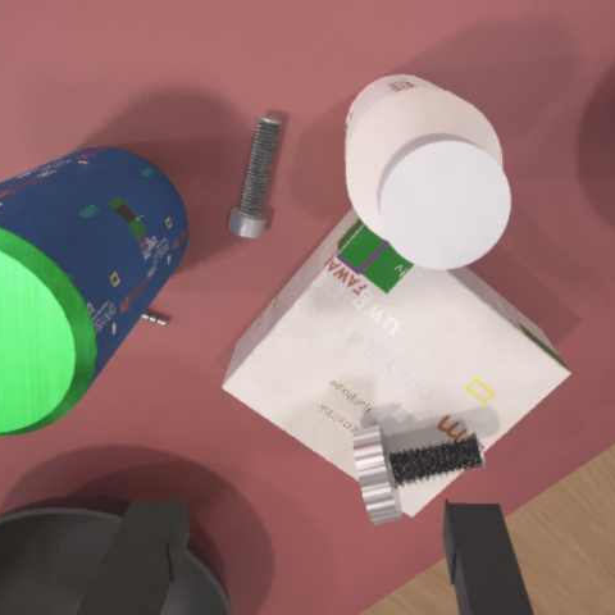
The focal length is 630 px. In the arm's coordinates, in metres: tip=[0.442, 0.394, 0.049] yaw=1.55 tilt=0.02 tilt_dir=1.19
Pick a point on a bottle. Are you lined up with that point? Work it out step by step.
Bottle: at (428, 176)
Spot straight below the gripper: (326, 331)
Offset right in the picture ~ 0.026 m
Offset up in the picture ~ 0.080 m
Picture right, in the arm's axes = (cos(yaw), sin(yaw)) = (cos(1.55), sin(1.55)) = (0.021, 1.000)
Picture up, in the arm's axes = (-sin(yaw), cos(yaw)) = (-1.000, 0.021)
Move = offset right * picture right + offset up * picture up = 0.026 * (0.021, 1.000) + 0.080 * (-1.000, 0.021) = (-0.079, 0.028) m
Target = tip + move = (0.442, 0.394) + (-0.079, 0.028) = (0.363, 0.422) m
Distance to move = sqrt((-0.079)**2 + 0.028**2) = 0.084 m
Lined up (within 0.02 m)? 0.084 >= 0.02, so no
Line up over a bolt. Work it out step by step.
Bolt: at (405, 468)
Spot straight below the gripper: (326, 331)
Offset right in the picture ~ 0.032 m
Offset up in the picture ~ -0.049 m
Picture right, in the arm's axes = (cos(yaw), sin(yaw)) = (cos(1.55), sin(1.55)) = (0.021, 1.000)
Picture up, in the arm's axes = (-sin(yaw), cos(yaw)) = (-1.000, 0.021)
Move = offset right * picture right + offset up * picture up = 0.032 * (0.021, 1.000) + (-0.049) * (-1.000, 0.021) = (0.050, 0.031) m
Target = tip + move = (0.442, 0.394) + (0.050, 0.031) = (0.492, 0.425) m
Distance to move = sqrt(0.050**2 + 0.031**2) = 0.059 m
Already lined up (within 0.02 m)? 0.059 >= 0.02, so no
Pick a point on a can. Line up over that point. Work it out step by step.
Can: at (17, 290)
Spot straight below the gripper: (326, 331)
Offset right in the picture ~ -0.077 m
Offset up in the picture ~ 0.048 m
Picture right, in the arm's axes = (cos(yaw), sin(yaw)) = (cos(1.55), sin(1.55)) = (0.021, 1.000)
Picture up, in the arm's axes = (-sin(yaw), cos(yaw)) = (-1.000, 0.021)
Move = offset right * picture right + offset up * picture up = -0.077 * (0.021, 1.000) + 0.048 * (-1.000, 0.021) = (-0.050, -0.076) m
Target = tip + move = (0.442, 0.394) + (-0.050, -0.076) = (0.392, 0.318) m
Distance to move = sqrt((-0.050)**2 + (-0.076)**2) = 0.091 m
Already lined up (within 0.02 m)? 0.091 >= 0.02, so no
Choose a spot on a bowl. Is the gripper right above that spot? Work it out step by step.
Bowl: at (55, 563)
Spot straight below the gripper: (326, 331)
Offset right in the picture ~ -0.154 m
Offset up in the picture ~ -0.161 m
Picture right, in the arm's axes = (cos(yaw), sin(yaw)) = (cos(1.55), sin(1.55)) = (0.021, 1.000)
Picture up, in the arm's axes = (-sin(yaw), cos(yaw)) = (-1.000, 0.021)
Move = offset right * picture right + offset up * picture up = -0.154 * (0.021, 1.000) + (-0.161) * (-1.000, 0.021) = (0.158, -0.157) m
Target = tip + move = (0.442, 0.394) + (0.158, -0.157) = (0.600, 0.237) m
Distance to move = sqrt(0.158**2 + (-0.157)**2) = 0.223 m
Lined up (within 0.02 m)? 0.223 >= 0.02, so no
